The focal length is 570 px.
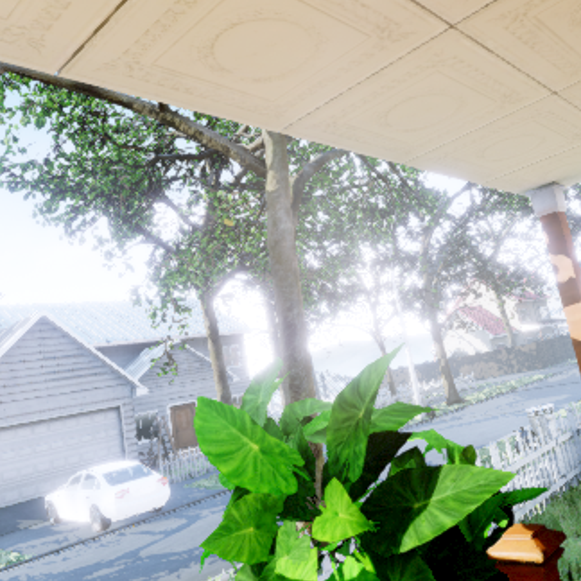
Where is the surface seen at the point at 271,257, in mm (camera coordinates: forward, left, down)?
(9357, 229, -566)

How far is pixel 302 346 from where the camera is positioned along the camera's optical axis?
9.04 m

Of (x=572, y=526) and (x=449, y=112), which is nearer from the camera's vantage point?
(x=449, y=112)

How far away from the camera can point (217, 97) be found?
2.33 m

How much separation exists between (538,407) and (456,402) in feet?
56.3

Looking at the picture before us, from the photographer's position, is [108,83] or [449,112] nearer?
[108,83]

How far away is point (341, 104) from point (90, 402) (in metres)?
21.6

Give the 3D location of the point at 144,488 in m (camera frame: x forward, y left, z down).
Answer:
(15.99, 3.61, 5.07)

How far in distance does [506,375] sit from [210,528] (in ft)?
128

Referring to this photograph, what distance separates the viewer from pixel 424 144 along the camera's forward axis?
3.13 meters

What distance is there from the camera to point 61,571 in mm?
12520

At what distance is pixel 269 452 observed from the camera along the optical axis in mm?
2207

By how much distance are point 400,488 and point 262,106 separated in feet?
5.33

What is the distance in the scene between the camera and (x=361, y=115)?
266cm

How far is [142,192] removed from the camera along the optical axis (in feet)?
70.4

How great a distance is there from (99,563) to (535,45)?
1281 cm

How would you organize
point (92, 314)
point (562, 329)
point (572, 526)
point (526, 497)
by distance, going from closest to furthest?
1. point (526, 497)
2. point (572, 526)
3. point (92, 314)
4. point (562, 329)

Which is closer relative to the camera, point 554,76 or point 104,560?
point 554,76

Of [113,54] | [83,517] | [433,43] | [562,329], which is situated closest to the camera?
[113,54]

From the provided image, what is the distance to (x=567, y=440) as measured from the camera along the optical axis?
931cm

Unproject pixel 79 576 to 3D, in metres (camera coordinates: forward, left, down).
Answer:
(11.68, 3.75, 5.23)

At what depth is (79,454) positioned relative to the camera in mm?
21800

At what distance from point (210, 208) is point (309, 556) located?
37.2ft
